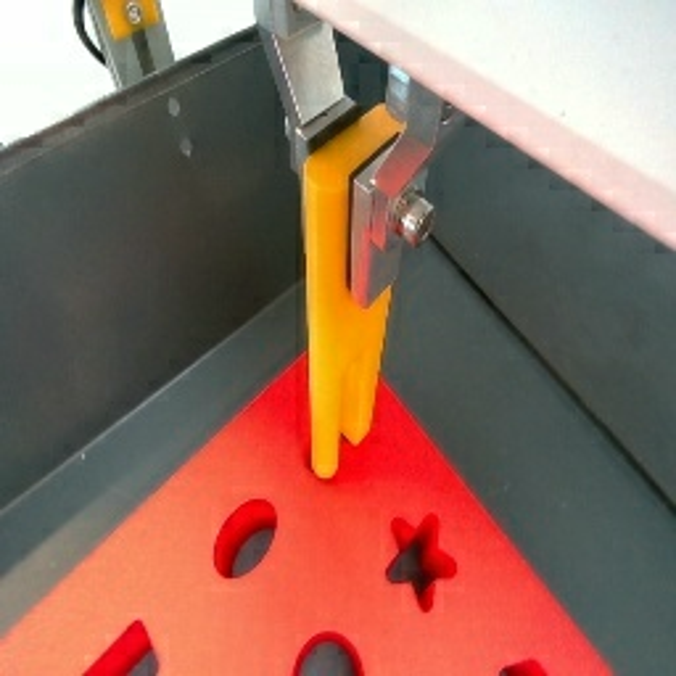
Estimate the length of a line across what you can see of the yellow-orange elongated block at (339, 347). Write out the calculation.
Physical size: about 14.9 cm
Edge pixels: (332, 477), (353, 124)
Apparent size = sqrt((353 - 332)^2 + (477 - 124)^2) = 354 px
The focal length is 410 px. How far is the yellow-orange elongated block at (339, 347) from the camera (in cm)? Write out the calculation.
Distance from the camera = focal length * physical size / apparent size = 410 * 14.9 / 354 = 17.3 cm
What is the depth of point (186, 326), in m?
0.308
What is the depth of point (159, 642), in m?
0.202
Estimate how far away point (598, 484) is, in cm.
28.7
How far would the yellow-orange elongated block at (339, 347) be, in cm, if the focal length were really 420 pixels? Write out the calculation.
Distance from the camera = focal length * physical size / apparent size = 420 * 14.9 / 354 = 17.7 cm
